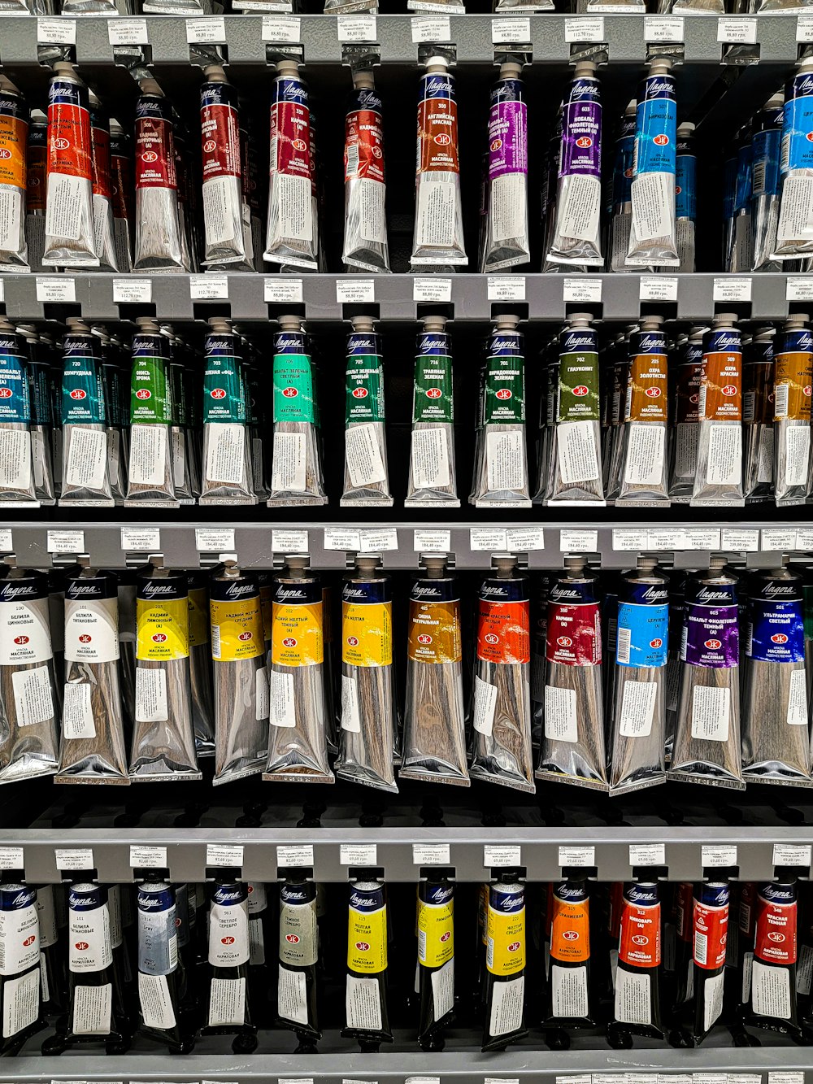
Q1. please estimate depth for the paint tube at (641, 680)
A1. 56.5 cm.

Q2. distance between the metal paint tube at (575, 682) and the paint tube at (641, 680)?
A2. 4.9 cm.

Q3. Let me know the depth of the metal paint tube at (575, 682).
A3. 56.9 cm.

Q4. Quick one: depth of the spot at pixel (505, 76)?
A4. 53.9 cm.

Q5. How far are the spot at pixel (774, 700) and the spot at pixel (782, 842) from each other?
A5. 10.3 cm.

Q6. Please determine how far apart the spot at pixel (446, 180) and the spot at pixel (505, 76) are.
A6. 8.3 cm.

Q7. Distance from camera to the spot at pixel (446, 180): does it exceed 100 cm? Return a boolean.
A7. False

